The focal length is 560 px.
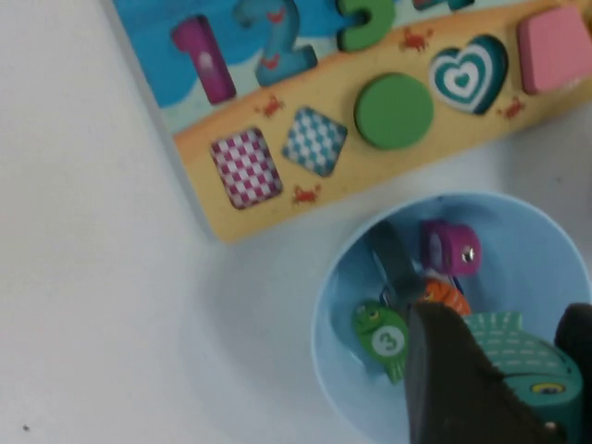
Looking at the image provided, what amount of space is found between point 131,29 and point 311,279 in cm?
13.0

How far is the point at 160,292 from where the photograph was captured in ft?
0.82

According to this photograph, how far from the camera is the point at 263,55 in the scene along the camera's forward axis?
23.2cm

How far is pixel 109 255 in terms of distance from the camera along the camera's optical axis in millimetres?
246

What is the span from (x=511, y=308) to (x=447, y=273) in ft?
0.14

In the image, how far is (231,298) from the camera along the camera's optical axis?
253mm

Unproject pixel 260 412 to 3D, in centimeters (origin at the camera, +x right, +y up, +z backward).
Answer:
(-1.4, -8.5, -26.2)

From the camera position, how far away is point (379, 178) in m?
0.25

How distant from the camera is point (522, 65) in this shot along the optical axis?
24.1 cm

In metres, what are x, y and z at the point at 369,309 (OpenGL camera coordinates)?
(0.035, -0.036, -0.249)

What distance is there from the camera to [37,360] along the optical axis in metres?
0.25

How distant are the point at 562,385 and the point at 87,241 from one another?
19.8 centimetres

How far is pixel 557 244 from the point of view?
0.22m

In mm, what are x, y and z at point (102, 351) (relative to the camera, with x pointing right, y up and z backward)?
(-84, -54, -252)

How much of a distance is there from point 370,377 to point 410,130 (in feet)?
0.36

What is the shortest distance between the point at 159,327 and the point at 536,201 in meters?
0.18

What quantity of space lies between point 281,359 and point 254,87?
12.3cm

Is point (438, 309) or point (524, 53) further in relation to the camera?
point (524, 53)

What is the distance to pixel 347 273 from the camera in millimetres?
253

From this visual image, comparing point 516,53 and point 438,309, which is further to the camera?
point 516,53

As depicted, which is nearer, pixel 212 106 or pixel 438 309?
pixel 438 309
